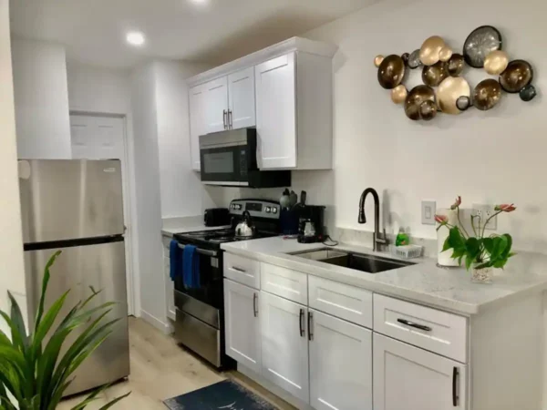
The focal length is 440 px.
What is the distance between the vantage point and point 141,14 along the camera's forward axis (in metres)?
2.77

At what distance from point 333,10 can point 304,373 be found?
2194mm

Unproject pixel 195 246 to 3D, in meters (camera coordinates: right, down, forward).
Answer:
(-0.57, 0.31, 3.25)

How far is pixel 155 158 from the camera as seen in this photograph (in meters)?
3.93

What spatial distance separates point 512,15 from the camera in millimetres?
2021

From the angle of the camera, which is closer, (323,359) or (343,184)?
(323,359)

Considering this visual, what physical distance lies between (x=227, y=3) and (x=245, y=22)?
1.19ft

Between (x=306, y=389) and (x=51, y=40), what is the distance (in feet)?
9.99

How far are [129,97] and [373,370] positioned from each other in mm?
3445

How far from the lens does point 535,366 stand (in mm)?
1946

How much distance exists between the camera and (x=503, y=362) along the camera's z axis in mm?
1784

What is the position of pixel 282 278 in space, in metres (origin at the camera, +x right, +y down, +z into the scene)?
(0.05, 0.42, 2.53)

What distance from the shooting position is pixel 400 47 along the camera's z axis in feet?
8.38

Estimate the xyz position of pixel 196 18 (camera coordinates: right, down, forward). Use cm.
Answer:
(-50, -122, 288)

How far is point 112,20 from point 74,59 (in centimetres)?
117

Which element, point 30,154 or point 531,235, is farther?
point 30,154

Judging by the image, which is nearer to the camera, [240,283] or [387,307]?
[387,307]

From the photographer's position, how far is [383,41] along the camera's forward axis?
2650mm

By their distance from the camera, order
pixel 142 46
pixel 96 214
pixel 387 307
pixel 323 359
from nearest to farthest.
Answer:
pixel 387 307 < pixel 323 359 < pixel 96 214 < pixel 142 46

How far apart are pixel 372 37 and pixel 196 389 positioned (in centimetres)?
253

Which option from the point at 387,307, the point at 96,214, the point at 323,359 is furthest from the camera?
the point at 96,214

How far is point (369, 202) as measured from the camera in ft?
9.27

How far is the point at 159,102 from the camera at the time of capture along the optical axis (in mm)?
3867
